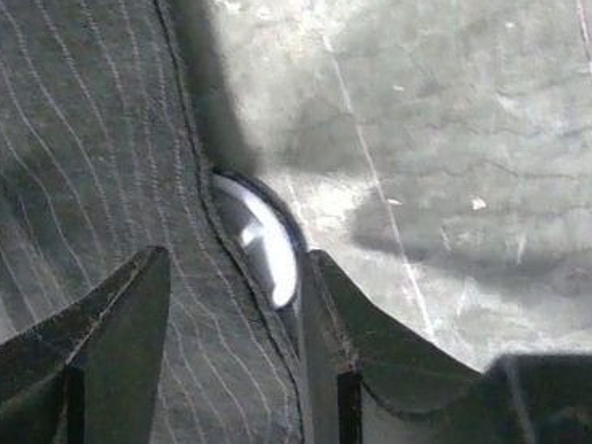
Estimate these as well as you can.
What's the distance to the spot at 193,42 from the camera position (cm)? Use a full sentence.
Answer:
The spot at 193,42 appears at a camera distance of 15.2 centimeters.
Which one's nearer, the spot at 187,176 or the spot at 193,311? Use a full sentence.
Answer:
Of the two, the spot at 187,176 and the spot at 193,311, the one nearest the camera is the spot at 187,176.
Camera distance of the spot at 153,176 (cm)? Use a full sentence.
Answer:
From the look of it, the spot at 153,176 is 17.9 centimeters from the camera.
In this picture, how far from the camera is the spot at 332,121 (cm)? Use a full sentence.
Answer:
The depth of the spot at 332,121 is 14.4 centimeters.
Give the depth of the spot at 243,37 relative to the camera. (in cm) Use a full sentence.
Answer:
The spot at 243,37 has a depth from the camera of 14.5 centimeters.
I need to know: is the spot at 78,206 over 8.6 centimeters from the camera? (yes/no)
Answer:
Yes.
